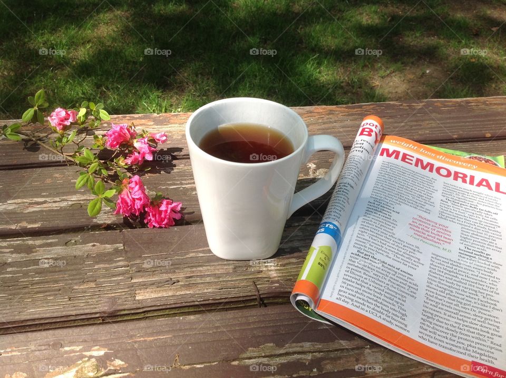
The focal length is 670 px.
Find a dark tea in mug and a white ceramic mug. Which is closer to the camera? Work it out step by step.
Dark tea in mug: pixel (246, 143), depth: about 54.6 cm
White ceramic mug: pixel (254, 186), depth: about 48.5 cm
Compare the depths: 48.5 < 54.6
Closer: white ceramic mug
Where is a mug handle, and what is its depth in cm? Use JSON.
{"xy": [324, 180], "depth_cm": 55.5}
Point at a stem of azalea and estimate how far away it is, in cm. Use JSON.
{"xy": [46, 146], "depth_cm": 63.4}
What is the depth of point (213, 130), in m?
0.542
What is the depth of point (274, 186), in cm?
49.4
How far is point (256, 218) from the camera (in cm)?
51.1
